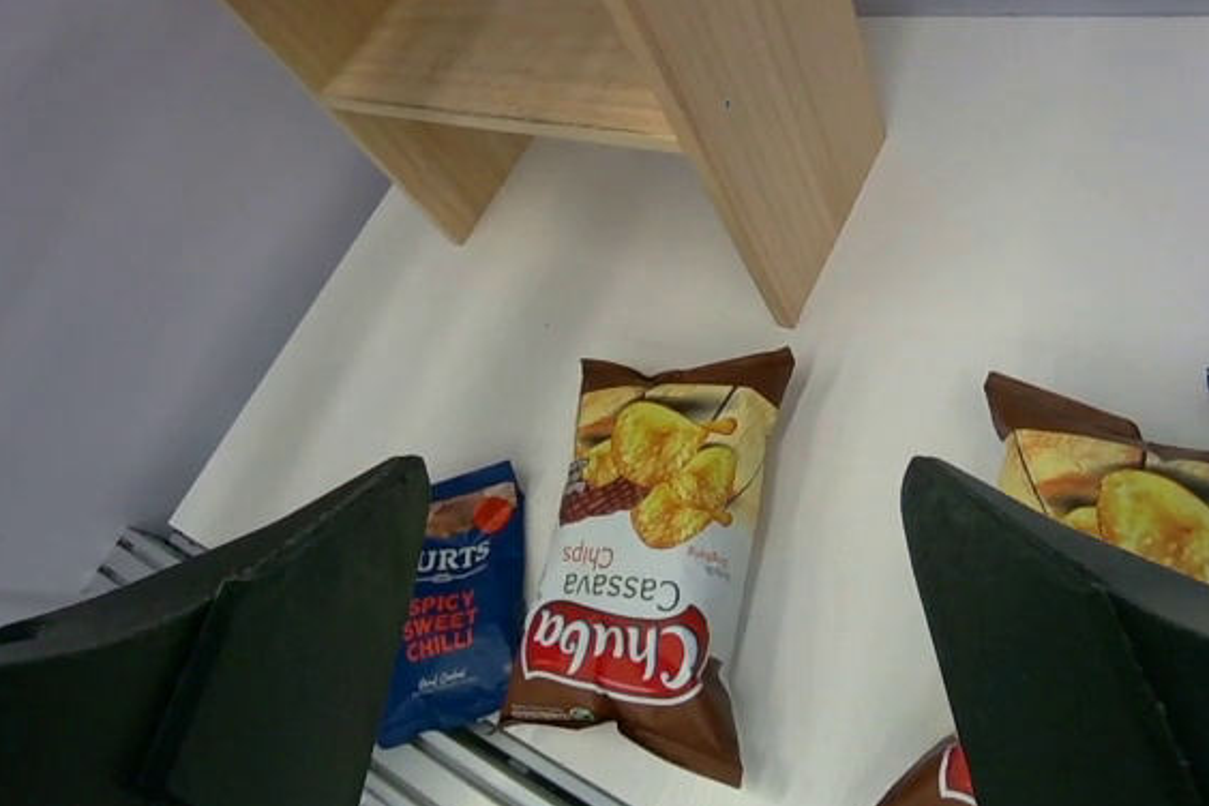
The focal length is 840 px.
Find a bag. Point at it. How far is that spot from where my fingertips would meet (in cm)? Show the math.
Where the fingertips would meet: pixel (660, 476), depth ≈ 14.9 cm
Bag: pixel (459, 637), depth ≈ 60.7 cm
Forward = object depth - fingertip depth = 60.7 - 14.9 = 45.8 cm
Right of the fingertips ≈ -15.1 cm
Down from the fingertips ≈ 17.7 cm
Straight-line distance = √(forward² + right² + down²) = √(45.8² + (-15.1)² + 17.7²) = 51.4 cm
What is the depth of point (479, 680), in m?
0.589
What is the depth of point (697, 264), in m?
0.733
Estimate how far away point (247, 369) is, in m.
0.924
